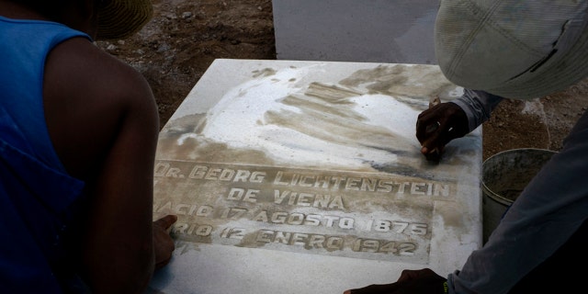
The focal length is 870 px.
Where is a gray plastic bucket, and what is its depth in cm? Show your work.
Pixel: (507, 181)
Edges: (482, 239), (530, 148)
Apparent size = sqrt((530 - 482)^2 + (239 - 148)^2) = 103 px
Actual size: about 30.0 cm
Depth = focal length * actual size / apparent size = 870 * 30.0 / 103 = 253.4 cm
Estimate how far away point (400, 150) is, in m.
2.226
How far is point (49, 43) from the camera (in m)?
1.510
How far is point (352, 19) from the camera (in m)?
3.399
